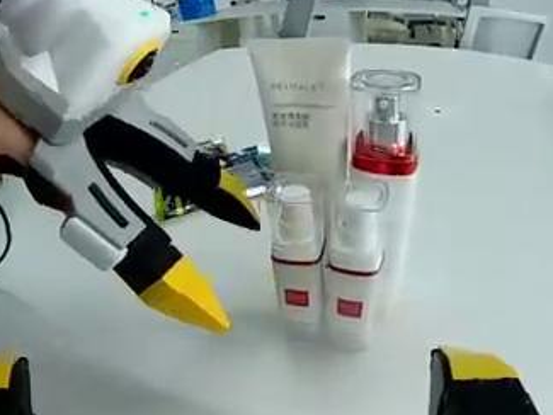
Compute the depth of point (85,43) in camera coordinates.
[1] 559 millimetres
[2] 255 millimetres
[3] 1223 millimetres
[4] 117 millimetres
[4]
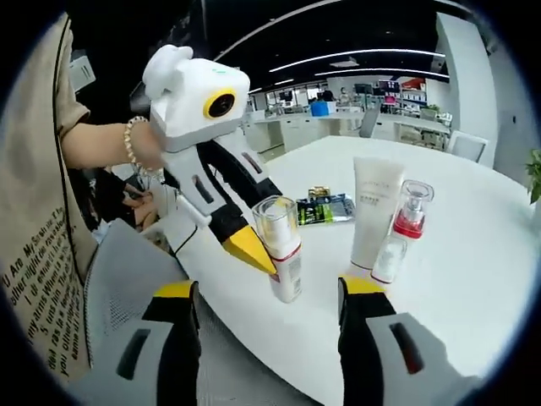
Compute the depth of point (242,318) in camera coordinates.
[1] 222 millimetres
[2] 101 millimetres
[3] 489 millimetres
[1]
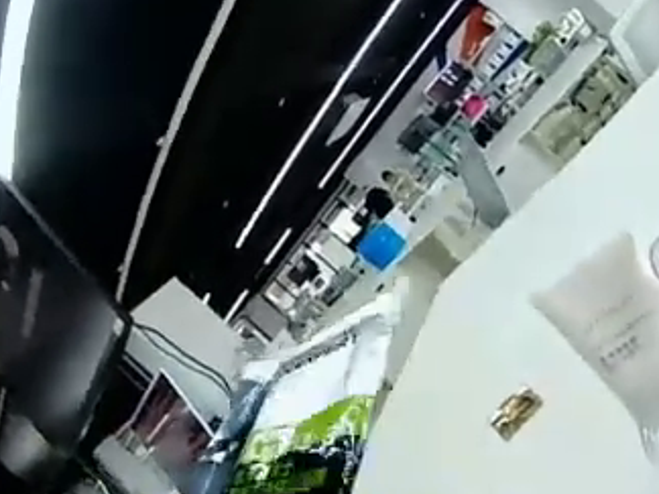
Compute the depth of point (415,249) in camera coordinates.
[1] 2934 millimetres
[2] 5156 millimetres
[1]
